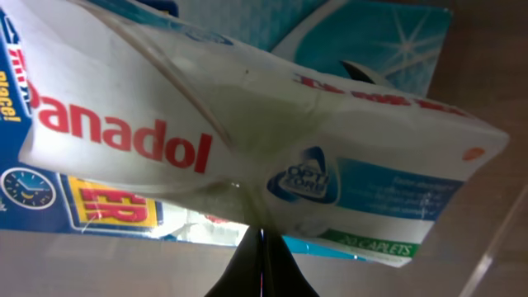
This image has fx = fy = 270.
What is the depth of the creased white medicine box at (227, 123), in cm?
7.1
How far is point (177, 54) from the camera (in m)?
0.064
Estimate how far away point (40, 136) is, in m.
0.069
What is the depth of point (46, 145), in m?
0.070
